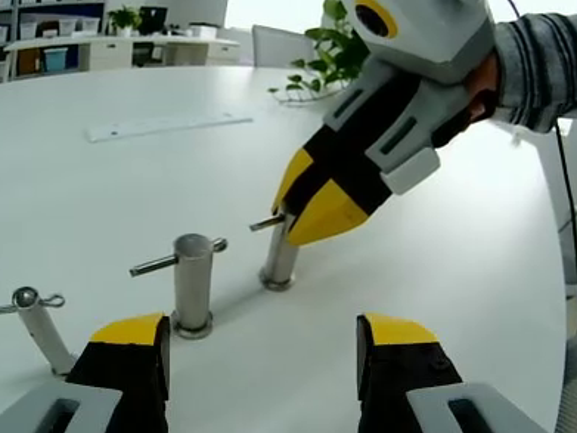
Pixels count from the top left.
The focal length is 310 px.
> Please estimate how far point <211, 399> lies from point <95, 18>. Measure in m.
Roughly 5.112m
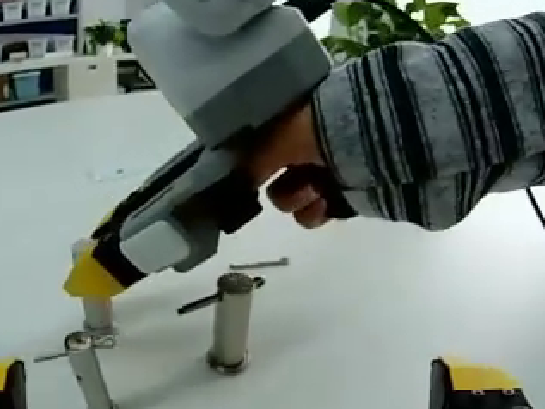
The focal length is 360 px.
> Please estimate how far point <465, 318> lies from point <480, 220>. Measure in m.
Roughly 0.230m
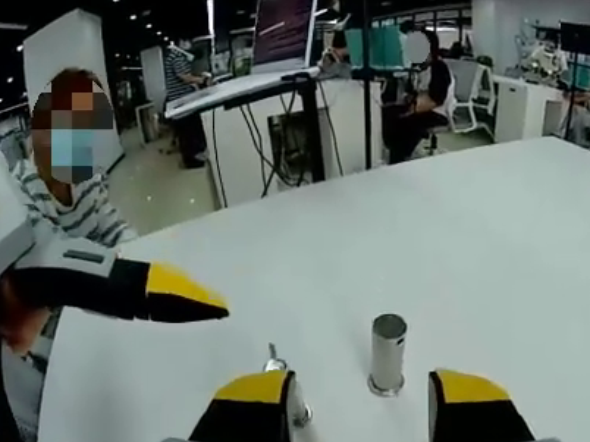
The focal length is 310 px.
> Please estimate how far point <539, 68> lies from point <504, 59>. Measure in m.
Roughly 1.387m
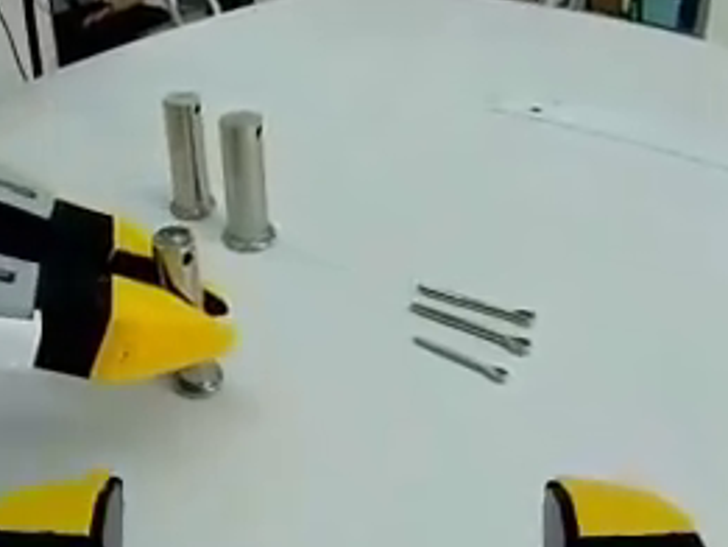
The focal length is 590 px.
> Please estimate how far point <528, 484> lies from point <425, 272>. Measure in m.
Roughly 0.120m
